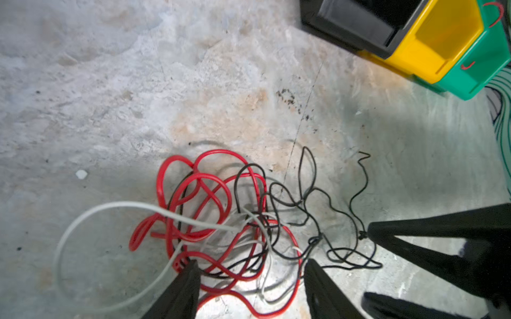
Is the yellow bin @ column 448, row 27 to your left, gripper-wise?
no
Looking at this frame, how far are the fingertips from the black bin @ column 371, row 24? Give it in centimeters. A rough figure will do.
24cm
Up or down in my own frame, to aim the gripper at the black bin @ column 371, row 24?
up
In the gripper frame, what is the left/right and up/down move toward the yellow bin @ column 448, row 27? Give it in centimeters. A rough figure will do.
right: 28cm; up: 14cm
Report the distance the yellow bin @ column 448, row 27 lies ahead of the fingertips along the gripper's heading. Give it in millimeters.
241mm
